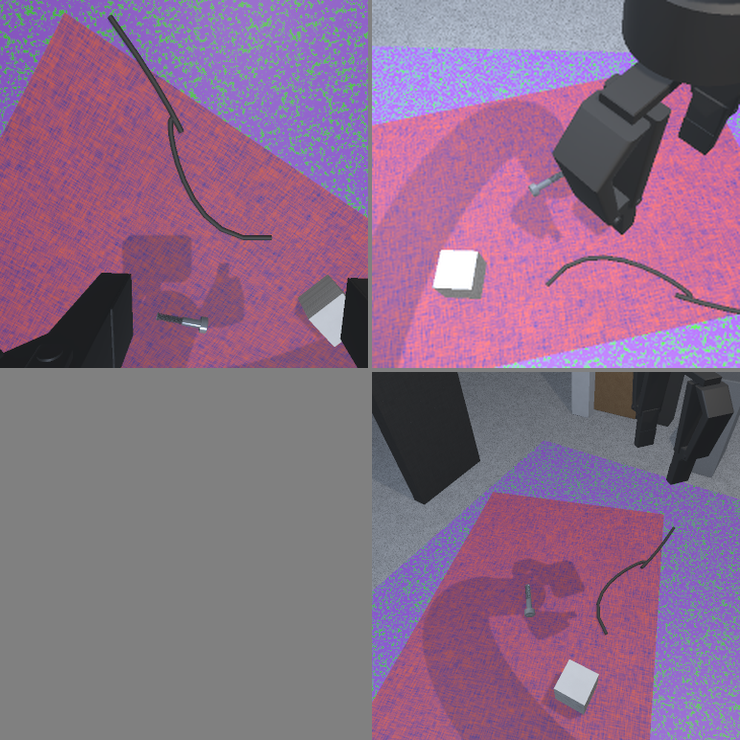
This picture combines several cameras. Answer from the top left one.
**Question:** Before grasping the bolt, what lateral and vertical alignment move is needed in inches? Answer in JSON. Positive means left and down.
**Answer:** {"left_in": 1.6, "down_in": 7.0}

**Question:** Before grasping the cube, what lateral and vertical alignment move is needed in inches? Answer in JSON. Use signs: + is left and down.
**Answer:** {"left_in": -4.6, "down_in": 5.5}

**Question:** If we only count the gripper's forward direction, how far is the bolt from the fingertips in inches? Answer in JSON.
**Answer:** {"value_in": 10.5}

